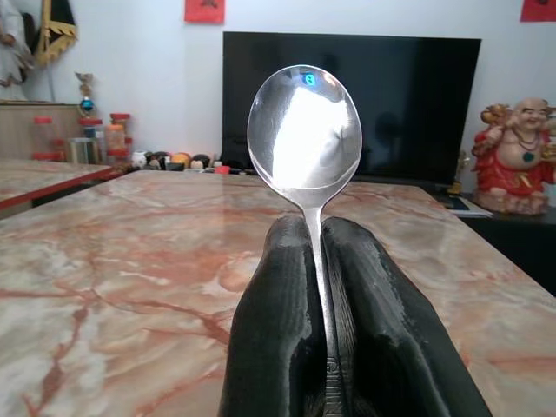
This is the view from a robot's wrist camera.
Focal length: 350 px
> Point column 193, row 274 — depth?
Close to 460 millimeters.
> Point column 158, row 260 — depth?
Close to 499 millimeters.
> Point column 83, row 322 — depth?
Close to 356 millimeters.
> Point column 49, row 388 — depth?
Close to 275 millimeters.
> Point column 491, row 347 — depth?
Close to 341 millimeters.
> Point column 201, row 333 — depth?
Close to 348 millimeters.
